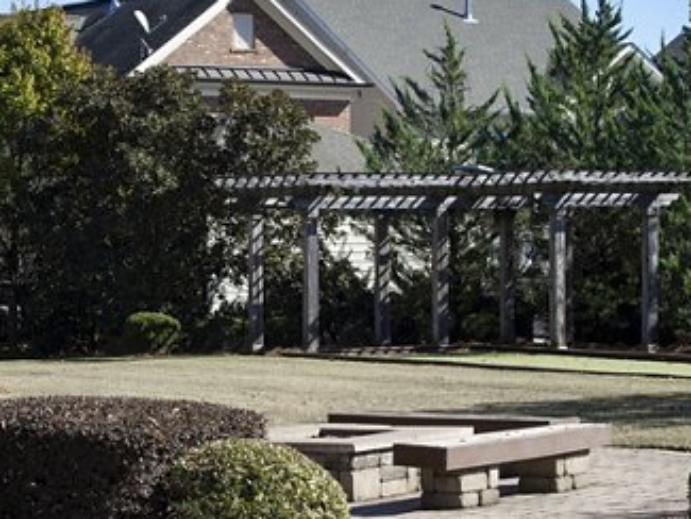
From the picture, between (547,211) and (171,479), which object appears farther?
(547,211)

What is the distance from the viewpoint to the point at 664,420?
66.7ft

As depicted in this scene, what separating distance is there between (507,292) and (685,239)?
12.5 ft

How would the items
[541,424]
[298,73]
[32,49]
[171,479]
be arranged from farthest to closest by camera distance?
[298,73]
[32,49]
[541,424]
[171,479]

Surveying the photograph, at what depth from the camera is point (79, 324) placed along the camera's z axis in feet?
121

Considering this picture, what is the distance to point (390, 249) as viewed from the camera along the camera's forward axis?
38.6 meters

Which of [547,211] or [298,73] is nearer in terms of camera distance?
[547,211]

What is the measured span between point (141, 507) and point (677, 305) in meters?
27.8

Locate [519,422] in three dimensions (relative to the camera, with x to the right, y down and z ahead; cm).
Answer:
(145, 136, 1520)

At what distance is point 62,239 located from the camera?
36.0 m

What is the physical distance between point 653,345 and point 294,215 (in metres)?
7.96

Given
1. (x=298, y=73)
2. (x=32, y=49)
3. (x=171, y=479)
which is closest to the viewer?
(x=171, y=479)

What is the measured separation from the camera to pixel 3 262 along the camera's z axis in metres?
37.2

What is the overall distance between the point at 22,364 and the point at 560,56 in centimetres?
1554

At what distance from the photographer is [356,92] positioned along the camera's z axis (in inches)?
2015

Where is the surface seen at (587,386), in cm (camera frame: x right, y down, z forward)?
(346, 181, 2612)

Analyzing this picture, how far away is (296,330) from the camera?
1466 inches

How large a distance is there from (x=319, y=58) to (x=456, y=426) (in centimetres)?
3501

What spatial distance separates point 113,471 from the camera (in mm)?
10472

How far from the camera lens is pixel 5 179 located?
35814 millimetres

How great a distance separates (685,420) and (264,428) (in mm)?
9905

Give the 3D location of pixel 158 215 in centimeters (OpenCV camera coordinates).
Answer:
(-376, -88, 3635)
